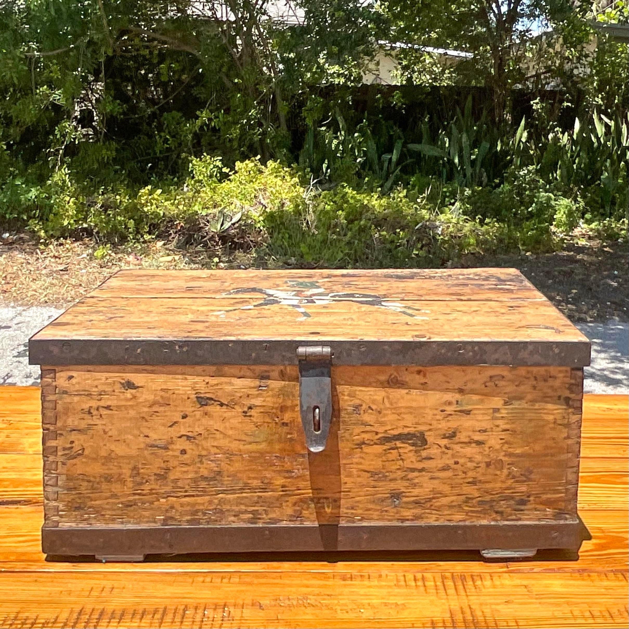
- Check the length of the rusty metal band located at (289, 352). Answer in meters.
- 0.74 m
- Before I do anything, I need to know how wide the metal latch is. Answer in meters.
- 0.04 m
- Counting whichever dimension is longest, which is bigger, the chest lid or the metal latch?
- The chest lid
